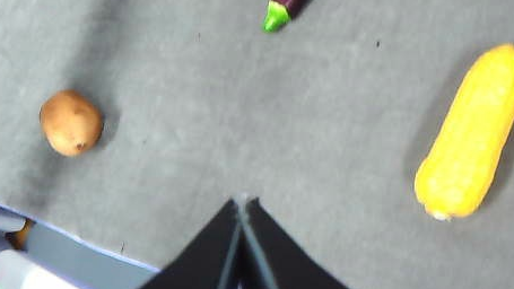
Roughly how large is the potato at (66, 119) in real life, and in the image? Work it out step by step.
Real size: about 7.8 cm
Edge pixels: (47, 100), (93, 146)
Apparent size = sqrt((93 - 47)^2 + (146 - 100)^2) = 65 px
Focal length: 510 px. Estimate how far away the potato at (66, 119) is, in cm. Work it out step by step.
Distance from the camera = focal length * real size / apparent size = 510 * 7.8 / 65 = 61.2 cm
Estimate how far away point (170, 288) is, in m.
0.085
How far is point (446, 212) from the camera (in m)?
0.349
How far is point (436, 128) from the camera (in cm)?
40.5
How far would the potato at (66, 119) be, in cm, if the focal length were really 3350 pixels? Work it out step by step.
Distance from the camera = focal length * real size / apparent size = 3350 * 7.8 / 65 = 402.0 cm
